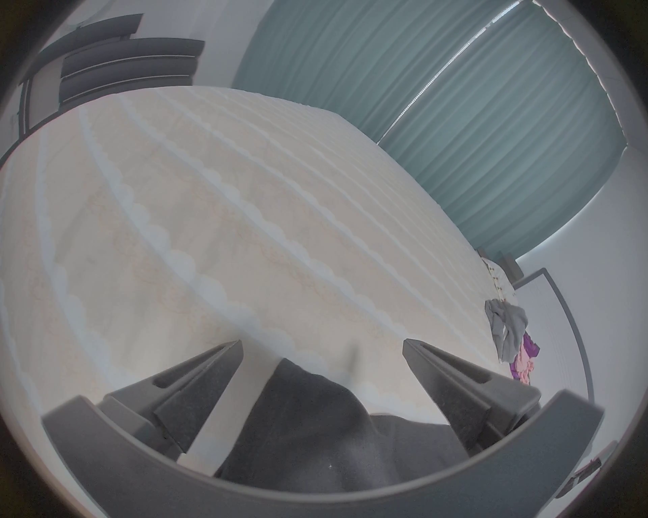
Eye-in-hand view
Question: Estimate depth: point 372,315. (Unit: cm)
Answer: Approximately 16.5 cm

Question: Say the depth of point 460,145. (Unit: cm)
Answer: Approximately 92.8 cm

Question: distance from camera to point 333,376? (Unit: cm)
Answer: Approximately 11.3 cm

Question: Depth of point 281,382 from the viewer? (Unit: cm)
Answer: Approximately 9.2 cm

